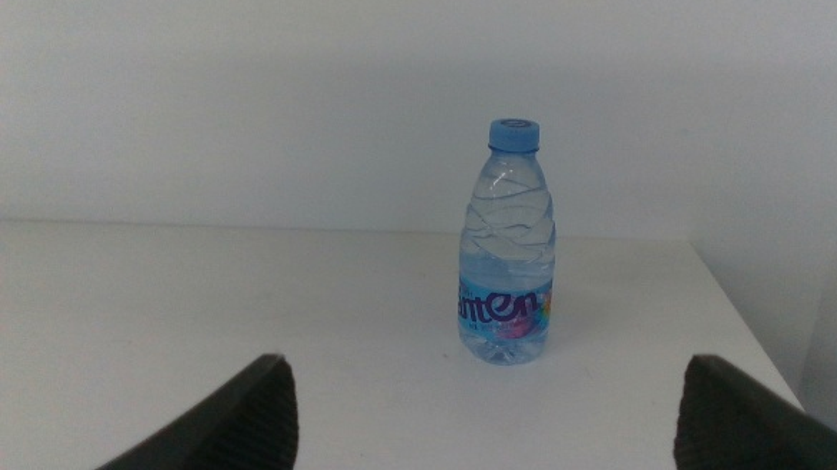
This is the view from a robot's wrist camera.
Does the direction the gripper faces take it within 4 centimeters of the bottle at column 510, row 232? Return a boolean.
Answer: false
